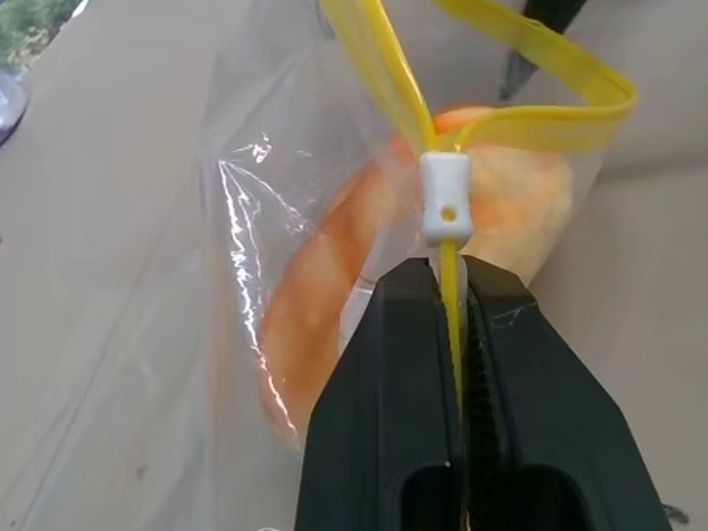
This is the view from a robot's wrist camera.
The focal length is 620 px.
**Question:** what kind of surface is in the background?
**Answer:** A plain, light greyish-beige surface

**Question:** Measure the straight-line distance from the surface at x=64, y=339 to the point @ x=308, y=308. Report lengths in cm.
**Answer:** ~14.3 centimetres

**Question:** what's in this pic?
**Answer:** A black gripper is holding the yellow zip strip of a clear plastic bag, with a white slider on the strip and a curved orange and tan item behind the plastic.

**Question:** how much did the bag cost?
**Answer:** Can't tell from the photo

